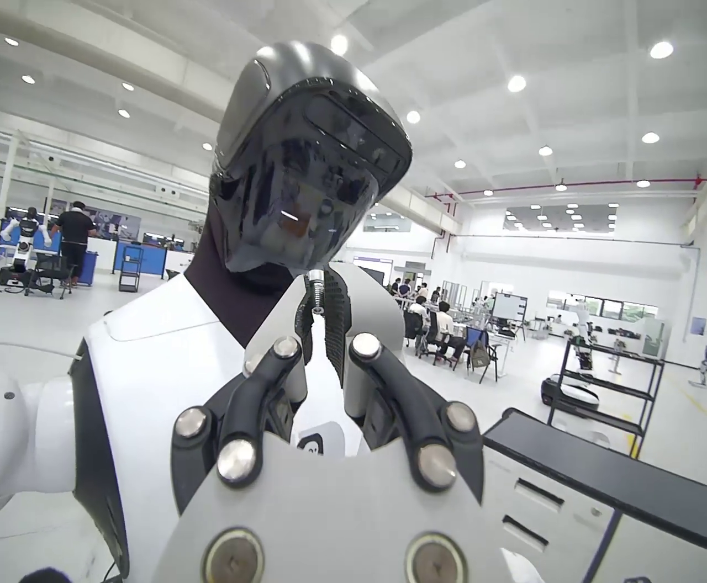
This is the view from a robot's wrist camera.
Of the two, the point at (x=422, y=248) and the point at (x=98, y=214), the one nearest the camera is the point at (x=98, y=214).
From the lens, the point at (x=75, y=196) is about 5.1m away.
In the depth comparison of the point at (x=100, y=86) and the point at (x=193, y=146), the closer one is the point at (x=100, y=86).
In the real scene, the point at (x=193, y=146) and the point at (x=527, y=107) are separated by 6.2m, point to point.
Seen from the camera, the point at (x=288, y=162) lies at a depth of 0.2m.
From the look of it, the point at (x=527, y=107) is 3.8m from the camera.
